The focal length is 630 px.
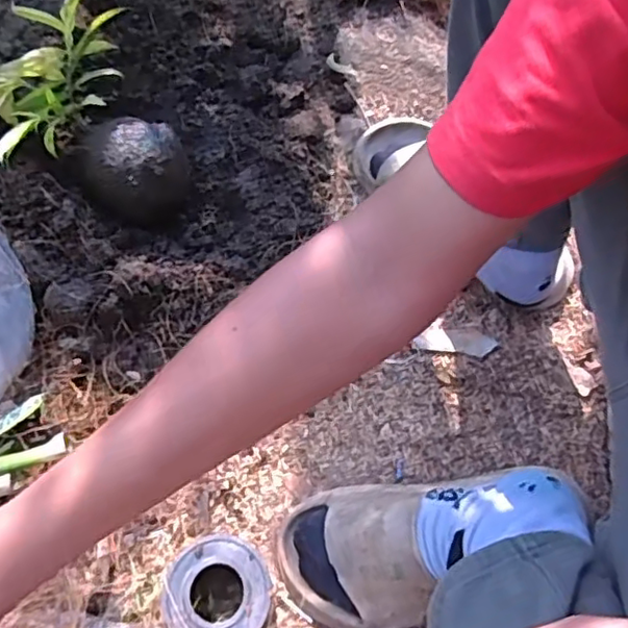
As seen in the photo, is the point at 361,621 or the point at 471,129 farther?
the point at 361,621

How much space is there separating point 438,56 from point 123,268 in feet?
1.437

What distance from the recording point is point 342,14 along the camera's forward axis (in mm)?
747

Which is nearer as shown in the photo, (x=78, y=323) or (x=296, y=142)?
(x=78, y=323)

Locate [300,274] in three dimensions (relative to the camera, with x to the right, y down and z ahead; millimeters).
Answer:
(-7, -21, 326)

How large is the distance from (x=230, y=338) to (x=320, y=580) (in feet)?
1.024

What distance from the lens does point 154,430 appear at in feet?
1.057

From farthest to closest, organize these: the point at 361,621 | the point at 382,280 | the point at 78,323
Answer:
1. the point at 78,323
2. the point at 361,621
3. the point at 382,280

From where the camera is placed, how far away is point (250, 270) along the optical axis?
64.0 cm

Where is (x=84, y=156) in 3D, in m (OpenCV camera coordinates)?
(-0.221, -0.153, 0.601)

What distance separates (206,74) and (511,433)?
49.7 centimetres

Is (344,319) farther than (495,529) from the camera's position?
No

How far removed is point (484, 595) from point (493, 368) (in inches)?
10.22

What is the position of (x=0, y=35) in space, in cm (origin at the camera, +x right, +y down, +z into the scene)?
(-34.4, -30.5, 67.0)

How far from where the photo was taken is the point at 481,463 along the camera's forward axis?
0.608 m

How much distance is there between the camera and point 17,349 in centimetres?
54.2

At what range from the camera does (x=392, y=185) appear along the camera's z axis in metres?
0.322

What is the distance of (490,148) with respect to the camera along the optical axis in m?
0.273

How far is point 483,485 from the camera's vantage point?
50.6 centimetres

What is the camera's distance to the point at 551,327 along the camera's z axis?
2.183ft

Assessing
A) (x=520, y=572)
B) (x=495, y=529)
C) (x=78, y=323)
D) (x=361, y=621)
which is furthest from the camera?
(x=78, y=323)

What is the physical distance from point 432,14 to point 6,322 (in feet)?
1.905

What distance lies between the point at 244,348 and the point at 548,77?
18.9 cm
